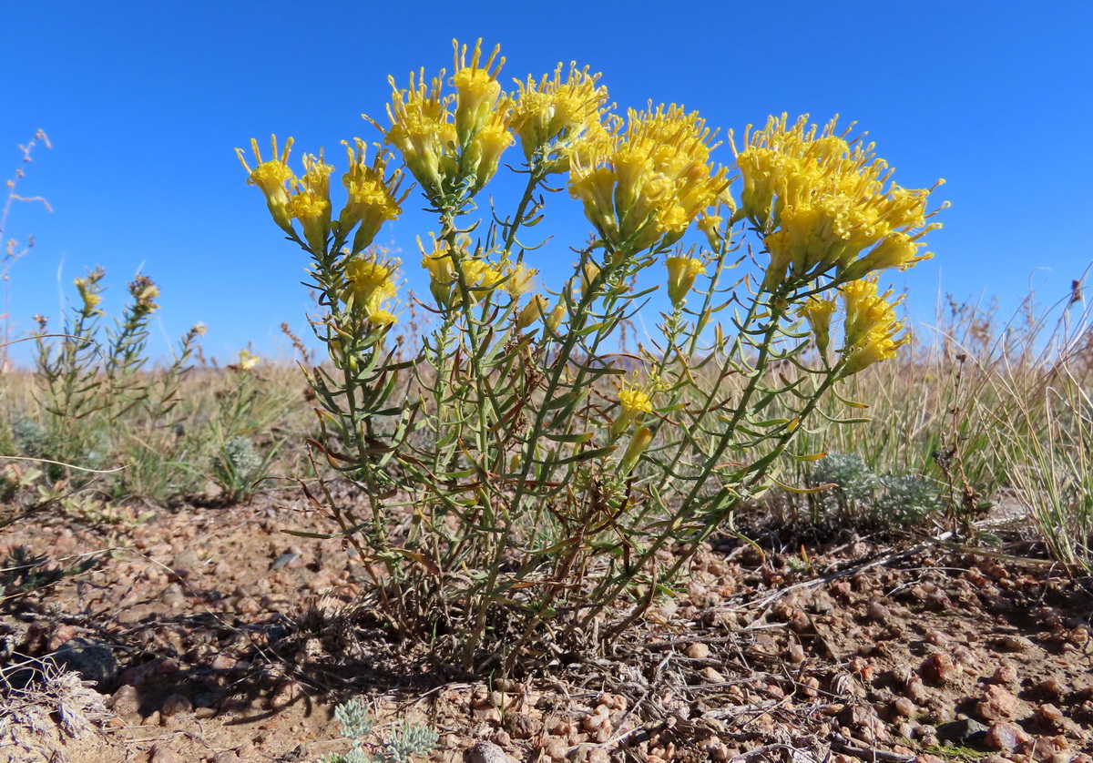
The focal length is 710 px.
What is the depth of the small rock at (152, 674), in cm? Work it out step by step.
Edge pixels: (120, 683), (177, 662)
Physical size ≈ 2.3 cm
Size in pixels = √((177 − 120)² + (683 − 662)²) = 61 px
Distance = focal length × physical size / size in pixels = 710 × 2.3 / 61 = 26.8 cm
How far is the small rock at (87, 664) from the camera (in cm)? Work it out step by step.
Edge pixels: (57, 648), (116, 679)
Physical size ≈ 2.5 cm
Size in pixels = √((116 − 57)² + (679 − 648)²) = 67 px
Distance = focal length × physical size / size in pixels = 710 × 2.5 / 67 = 26.5 cm
